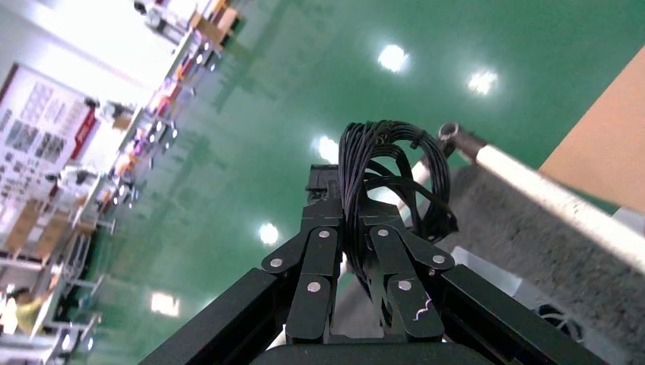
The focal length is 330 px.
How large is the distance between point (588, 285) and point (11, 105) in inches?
293.56

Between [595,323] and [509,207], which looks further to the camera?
[509,207]

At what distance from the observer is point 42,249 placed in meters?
5.841

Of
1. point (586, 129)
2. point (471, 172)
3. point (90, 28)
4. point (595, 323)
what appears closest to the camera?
point (595, 323)

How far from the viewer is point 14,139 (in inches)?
216.95

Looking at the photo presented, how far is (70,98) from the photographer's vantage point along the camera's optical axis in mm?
5562

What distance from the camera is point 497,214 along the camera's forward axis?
0.466 meters

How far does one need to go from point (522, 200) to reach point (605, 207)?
112mm

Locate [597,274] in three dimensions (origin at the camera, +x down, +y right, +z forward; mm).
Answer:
(96, 300, 359)

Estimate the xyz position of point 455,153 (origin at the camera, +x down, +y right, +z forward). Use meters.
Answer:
(-0.055, 0.224, 0.559)

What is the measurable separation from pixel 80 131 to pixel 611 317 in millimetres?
7260

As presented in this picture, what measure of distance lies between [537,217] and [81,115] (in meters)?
7.084

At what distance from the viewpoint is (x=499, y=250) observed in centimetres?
44.5

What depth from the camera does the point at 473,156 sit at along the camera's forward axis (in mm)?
453

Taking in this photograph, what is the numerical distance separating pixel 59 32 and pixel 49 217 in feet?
10.334

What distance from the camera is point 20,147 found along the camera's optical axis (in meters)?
5.584

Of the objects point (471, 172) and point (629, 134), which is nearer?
point (629, 134)

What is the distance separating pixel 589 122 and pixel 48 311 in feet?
19.373

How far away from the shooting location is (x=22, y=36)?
5.056 metres

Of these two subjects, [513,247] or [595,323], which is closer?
[595,323]

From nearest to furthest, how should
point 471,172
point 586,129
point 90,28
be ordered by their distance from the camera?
point 586,129, point 471,172, point 90,28

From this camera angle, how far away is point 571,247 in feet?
1.265

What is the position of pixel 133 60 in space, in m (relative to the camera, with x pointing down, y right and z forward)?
(-2.181, -3.295, 5.686)
